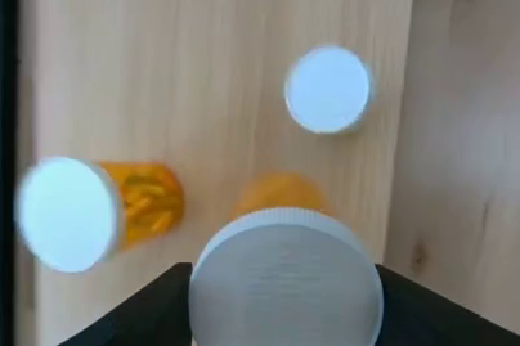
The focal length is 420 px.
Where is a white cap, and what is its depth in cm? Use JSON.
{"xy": [327, 89], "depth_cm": 12.8}
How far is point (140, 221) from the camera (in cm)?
18.5
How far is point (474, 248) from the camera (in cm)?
21.7
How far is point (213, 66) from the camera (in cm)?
20.2
